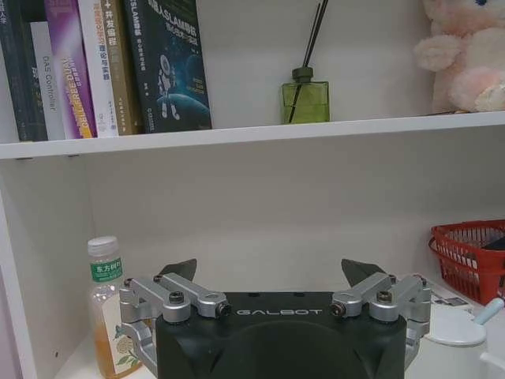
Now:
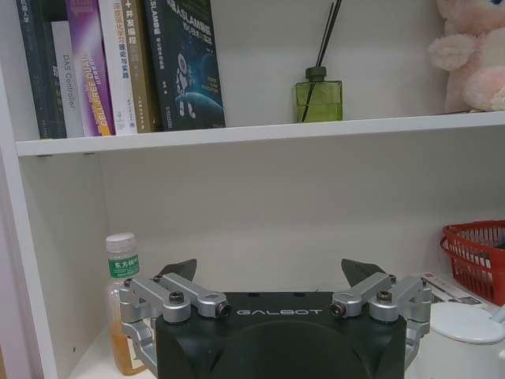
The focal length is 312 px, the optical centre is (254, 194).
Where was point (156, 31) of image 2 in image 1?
[137, 32]
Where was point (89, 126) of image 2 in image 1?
[70, 128]
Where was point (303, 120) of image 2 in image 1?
[290, 121]
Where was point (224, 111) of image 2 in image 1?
[211, 113]
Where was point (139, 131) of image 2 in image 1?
[120, 133]
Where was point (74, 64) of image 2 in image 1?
[54, 65]
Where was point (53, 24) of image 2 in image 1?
[32, 24]
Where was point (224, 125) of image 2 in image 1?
[211, 126]
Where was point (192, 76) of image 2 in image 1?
[175, 77]
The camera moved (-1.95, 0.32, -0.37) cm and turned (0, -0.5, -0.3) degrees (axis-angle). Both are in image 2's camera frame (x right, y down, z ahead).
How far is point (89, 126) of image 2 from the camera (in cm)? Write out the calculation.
In image 1: (70, 128)
Lens distortion: small
Without the rotation = (70, 128) rotated by (0, 0.5, 0.3) degrees = (74, 127)
Parallax in x = 74 - 89 = -15 px
Pixels from centre = 74 - 254 = -180 px
Depth = (focal length * move right - pixels from centre * move ahead) / parallax = (312 * (-1.95) - (-180) * (-0.37)) / (-15) = (-608.4 - 66.6) / (-15) = -675 / (-15) = 45.0 cm
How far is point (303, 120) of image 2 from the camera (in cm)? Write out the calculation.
In image 1: (290, 121)
Lens distortion: small
Without the rotation = (290, 121) rotated by (0, 0.5, 0.3) degrees = (293, 121)
Parallax in x = 293 - 303 = -10 px
Pixels from centre = 293 - 254 = 39 px
Depth = (focal length * move right - pixels from centre * move ahead) / parallax = (312 * (-1.95) - 39 * (-0.37)) / (-10) = (-608.4 - (-14.43)) / (-10) = -593.97 / (-10) = 59.4 cm
